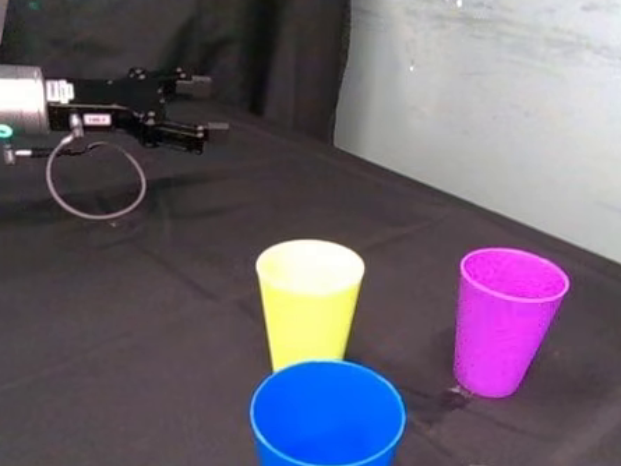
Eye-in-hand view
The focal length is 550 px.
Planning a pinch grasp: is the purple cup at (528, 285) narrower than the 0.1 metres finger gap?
yes

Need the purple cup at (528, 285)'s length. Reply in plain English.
Probably 0.094 metres.

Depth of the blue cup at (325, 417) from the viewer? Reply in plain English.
I'd say 0.266 metres.

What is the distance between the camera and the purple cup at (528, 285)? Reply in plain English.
Depth: 0.357 metres.

